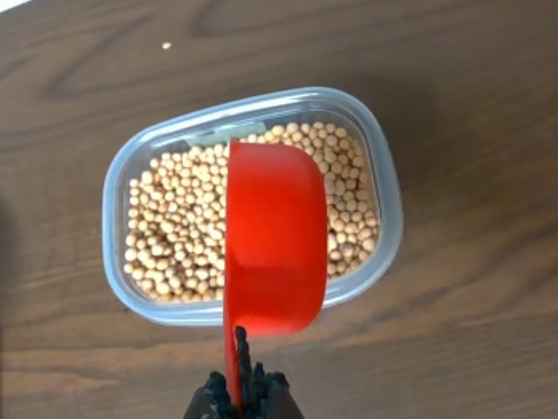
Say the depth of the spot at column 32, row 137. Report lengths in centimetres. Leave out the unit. 41.4
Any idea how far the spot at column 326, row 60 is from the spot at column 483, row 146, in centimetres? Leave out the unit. 12.1
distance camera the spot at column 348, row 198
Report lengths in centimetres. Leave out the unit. 28.2
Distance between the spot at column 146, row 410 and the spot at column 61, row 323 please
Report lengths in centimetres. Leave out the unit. 9.1
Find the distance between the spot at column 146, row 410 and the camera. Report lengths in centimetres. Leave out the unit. 32.2
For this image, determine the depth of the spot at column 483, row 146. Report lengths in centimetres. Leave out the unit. 33.3
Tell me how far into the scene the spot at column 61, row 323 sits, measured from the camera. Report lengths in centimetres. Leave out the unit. 35.5
